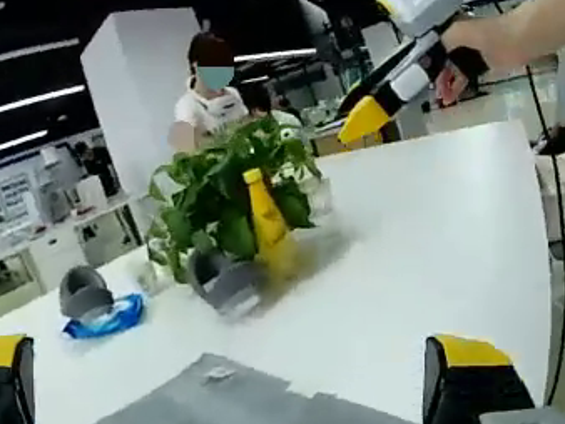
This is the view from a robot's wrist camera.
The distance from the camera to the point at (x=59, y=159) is 464 centimeters.
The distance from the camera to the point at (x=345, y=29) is 181 centimeters.
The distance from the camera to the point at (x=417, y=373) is 33 centimeters.
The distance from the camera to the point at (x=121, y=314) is 61 centimeters.
